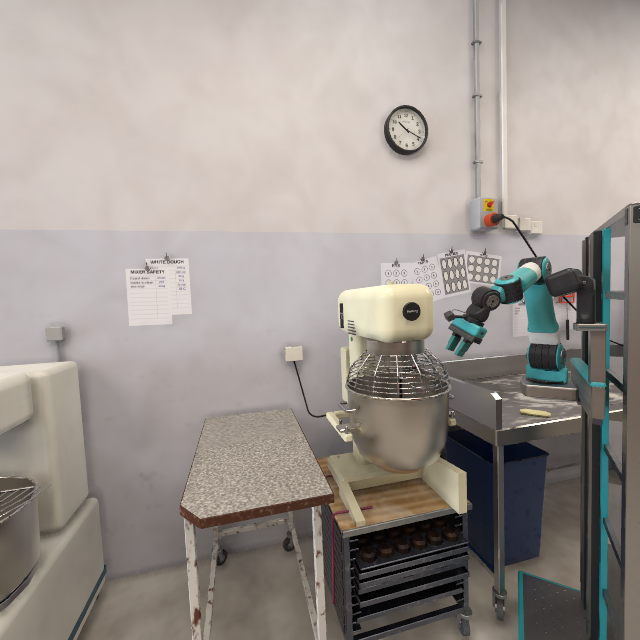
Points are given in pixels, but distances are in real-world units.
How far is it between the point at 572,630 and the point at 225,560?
161.2cm

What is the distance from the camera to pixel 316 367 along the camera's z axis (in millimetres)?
1952

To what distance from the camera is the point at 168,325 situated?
1.742m

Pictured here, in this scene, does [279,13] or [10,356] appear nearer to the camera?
[10,356]

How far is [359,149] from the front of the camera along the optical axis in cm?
195.3

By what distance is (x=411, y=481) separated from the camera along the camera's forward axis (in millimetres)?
1482

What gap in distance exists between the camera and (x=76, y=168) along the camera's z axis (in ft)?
5.269

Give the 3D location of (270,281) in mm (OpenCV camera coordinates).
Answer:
(-284, -221, 1862)

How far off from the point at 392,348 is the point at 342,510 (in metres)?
0.691

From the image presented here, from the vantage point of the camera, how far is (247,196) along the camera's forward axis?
1809 mm

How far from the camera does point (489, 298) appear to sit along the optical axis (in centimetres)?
98.3

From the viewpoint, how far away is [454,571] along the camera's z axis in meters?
1.304

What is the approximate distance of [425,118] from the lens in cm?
204.8

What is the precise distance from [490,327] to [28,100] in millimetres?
2879

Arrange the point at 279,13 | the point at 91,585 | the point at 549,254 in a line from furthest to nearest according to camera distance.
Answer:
the point at 549,254 > the point at 279,13 > the point at 91,585

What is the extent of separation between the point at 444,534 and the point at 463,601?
1.117 ft

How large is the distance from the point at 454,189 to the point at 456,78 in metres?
0.702

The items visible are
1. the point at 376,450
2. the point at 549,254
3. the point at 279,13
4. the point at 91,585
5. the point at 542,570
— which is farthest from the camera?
the point at 549,254

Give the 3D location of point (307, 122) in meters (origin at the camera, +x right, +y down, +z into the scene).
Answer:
(-0.072, -1.140, 1.870)

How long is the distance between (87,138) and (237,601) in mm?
2394

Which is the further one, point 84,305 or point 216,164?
point 216,164

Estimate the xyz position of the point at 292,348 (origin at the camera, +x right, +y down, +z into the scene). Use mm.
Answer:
(-159, 164, 1871)

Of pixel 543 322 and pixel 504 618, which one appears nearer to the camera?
pixel 543 322
